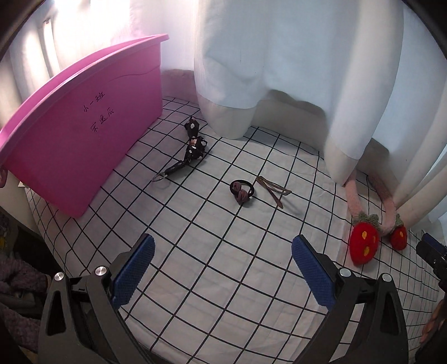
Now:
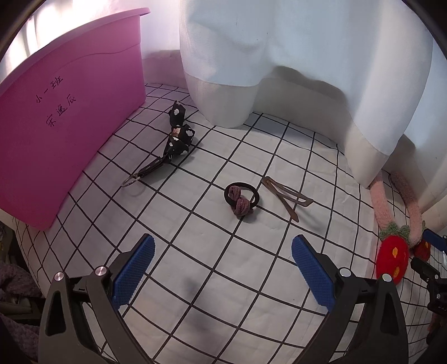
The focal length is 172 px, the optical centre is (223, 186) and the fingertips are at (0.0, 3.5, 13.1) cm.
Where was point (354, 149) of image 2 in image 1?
[330, 155]
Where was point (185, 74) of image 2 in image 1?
[198, 94]
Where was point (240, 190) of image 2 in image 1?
[241, 185]
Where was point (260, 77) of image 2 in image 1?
[257, 100]
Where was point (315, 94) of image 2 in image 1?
[301, 112]
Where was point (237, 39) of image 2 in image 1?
[240, 74]
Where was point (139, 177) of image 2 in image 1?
[166, 175]
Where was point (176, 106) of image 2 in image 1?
[192, 121]
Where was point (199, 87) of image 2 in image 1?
[210, 107]
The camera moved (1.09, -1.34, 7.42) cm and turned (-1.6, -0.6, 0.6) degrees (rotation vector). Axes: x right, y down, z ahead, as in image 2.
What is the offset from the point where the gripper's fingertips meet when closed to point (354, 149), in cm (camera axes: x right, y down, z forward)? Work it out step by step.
In image 1: (330, 155)
Lens distortion: too large to triangulate
Estimated depth ≈ 18.7 cm
Right of the camera ≈ 18.6 cm
Down from the camera ≈ -5.3 cm
Offset = (right, down, depth) − fingertips = (18.6, -5.3, 18.7) − (0.0, 3.5, 13.1) = (18.6, -8.8, 5.6) cm
Between the fingers? no
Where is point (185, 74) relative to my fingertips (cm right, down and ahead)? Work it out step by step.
In image 1: (198, 94)
Lens distortion: too large to triangulate
Estimated depth ≈ 21.8 cm
Right of the camera ≈ -5.8 cm
Down from the camera ≈ -17.3 cm
Offset = (right, down, depth) − fingertips = (-5.8, -17.3, 21.8) − (0.0, 3.5, 13.1) = (-5.8, -20.8, 8.7) cm
Between the fingers? no
